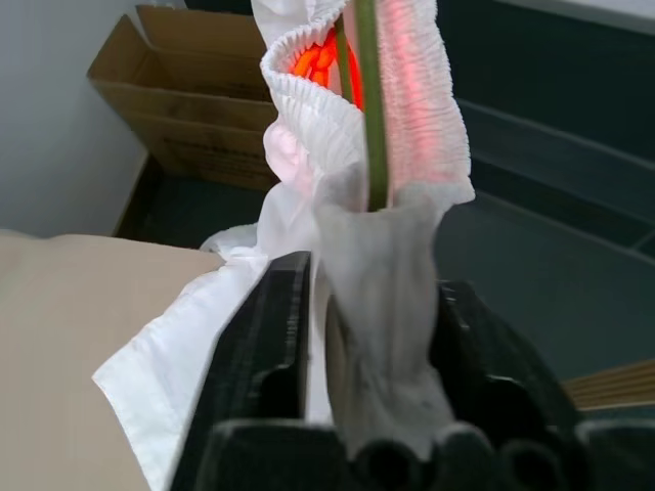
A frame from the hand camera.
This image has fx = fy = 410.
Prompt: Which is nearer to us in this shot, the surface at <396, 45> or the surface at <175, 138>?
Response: The surface at <396, 45> is in front.

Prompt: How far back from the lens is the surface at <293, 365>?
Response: I'd estimate 60 millimetres.

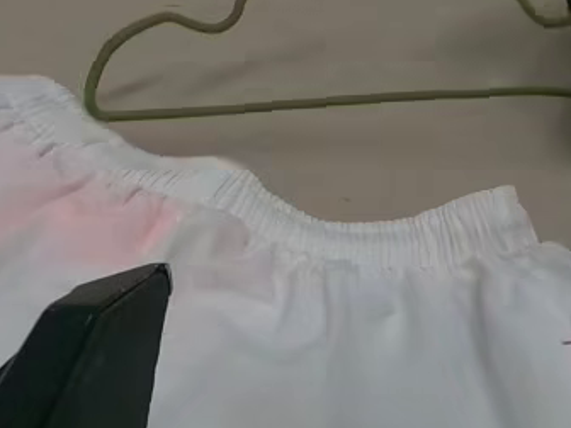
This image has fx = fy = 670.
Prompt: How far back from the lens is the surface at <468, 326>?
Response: I'd estimate 241 millimetres.

